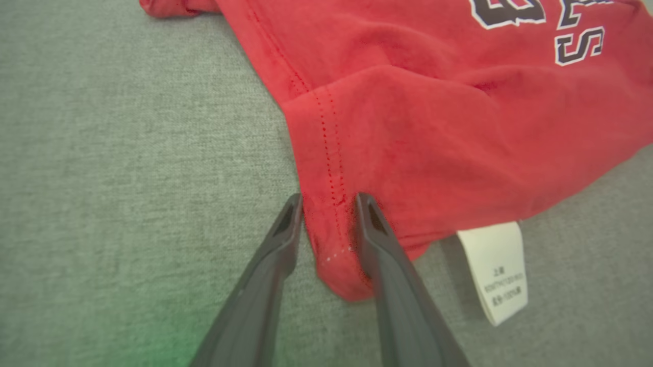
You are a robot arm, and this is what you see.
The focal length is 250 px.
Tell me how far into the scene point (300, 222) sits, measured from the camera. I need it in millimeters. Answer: approx. 91 mm
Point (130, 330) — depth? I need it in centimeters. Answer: approx. 7.3 cm
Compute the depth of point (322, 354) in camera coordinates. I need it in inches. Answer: approx. 3.2 in
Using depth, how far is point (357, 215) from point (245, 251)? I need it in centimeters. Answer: approx. 4.3 cm
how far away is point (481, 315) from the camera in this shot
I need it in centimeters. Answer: approx. 9.5 cm
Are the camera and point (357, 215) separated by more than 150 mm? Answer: no
